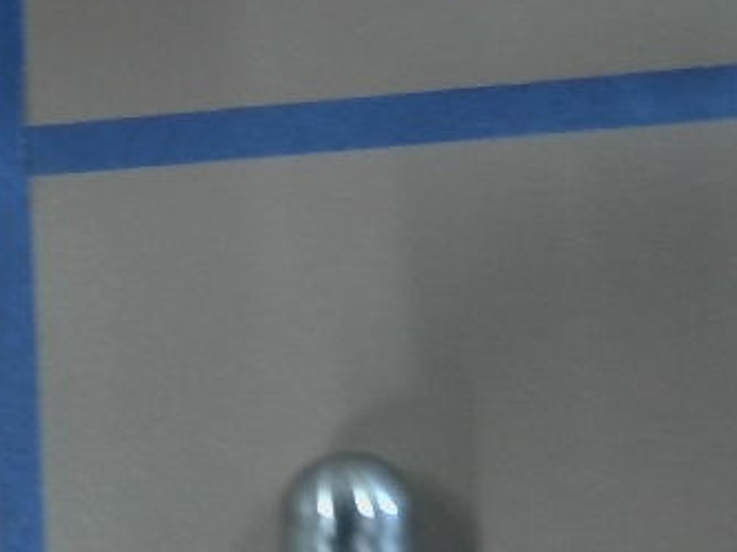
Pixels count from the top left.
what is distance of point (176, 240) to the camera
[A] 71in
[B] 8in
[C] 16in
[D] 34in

[B]

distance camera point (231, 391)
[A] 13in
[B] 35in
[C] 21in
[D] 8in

[D]

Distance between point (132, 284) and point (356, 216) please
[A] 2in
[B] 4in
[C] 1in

[A]

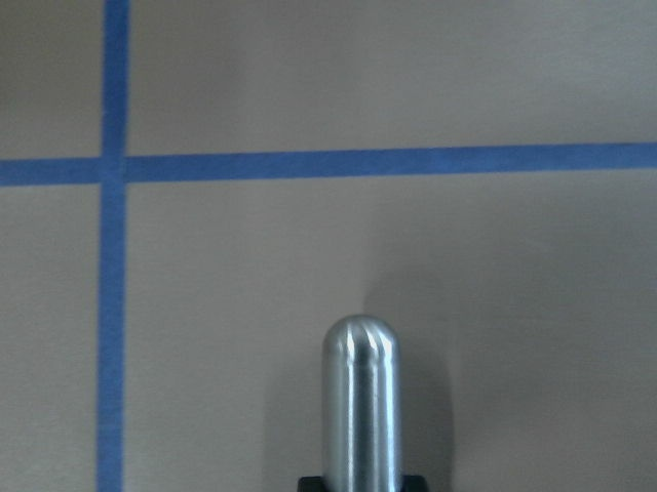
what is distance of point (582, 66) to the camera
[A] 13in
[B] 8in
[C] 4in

[B]

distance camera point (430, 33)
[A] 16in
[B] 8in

[B]

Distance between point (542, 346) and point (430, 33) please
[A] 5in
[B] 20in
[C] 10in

[A]

